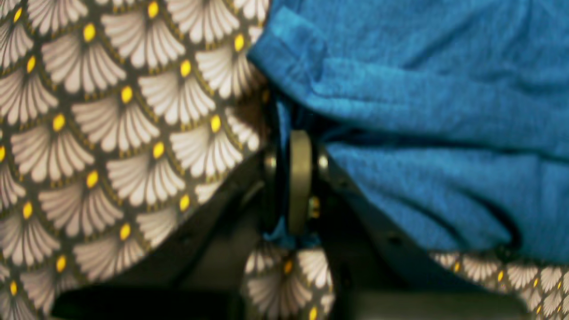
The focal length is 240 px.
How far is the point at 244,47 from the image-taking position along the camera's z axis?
0.363 ft

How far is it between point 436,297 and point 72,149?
0.131 meters

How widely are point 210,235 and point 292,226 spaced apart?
1.75 inches

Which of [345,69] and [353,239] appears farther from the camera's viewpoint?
[345,69]

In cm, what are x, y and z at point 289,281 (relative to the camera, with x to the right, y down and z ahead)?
(0.0, 5.9, 11.9)

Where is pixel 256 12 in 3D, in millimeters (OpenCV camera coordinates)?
(-15, -69, 110)

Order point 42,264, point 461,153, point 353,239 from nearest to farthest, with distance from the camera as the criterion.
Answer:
point 353,239
point 42,264
point 461,153

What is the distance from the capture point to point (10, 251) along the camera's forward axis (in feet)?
0.316

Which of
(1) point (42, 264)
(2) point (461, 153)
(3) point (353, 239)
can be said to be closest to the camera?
(3) point (353, 239)

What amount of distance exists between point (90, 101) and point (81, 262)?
0.068 m

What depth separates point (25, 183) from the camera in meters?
0.096

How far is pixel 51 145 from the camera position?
9.7 cm

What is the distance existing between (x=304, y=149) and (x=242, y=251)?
0.045 m

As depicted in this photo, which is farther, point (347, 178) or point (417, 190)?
point (417, 190)

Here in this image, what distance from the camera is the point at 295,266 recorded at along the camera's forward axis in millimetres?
119

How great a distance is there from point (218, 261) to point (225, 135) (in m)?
0.061

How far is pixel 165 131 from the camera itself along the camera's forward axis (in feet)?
0.347

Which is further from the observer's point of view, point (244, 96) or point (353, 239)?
point (244, 96)

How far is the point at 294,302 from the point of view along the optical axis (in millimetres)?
119

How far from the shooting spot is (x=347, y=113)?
0.362 ft

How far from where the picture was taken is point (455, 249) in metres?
0.128

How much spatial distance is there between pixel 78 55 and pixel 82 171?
0.047 m

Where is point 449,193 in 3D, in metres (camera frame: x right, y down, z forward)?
(0.083, 0.016, 0.124)
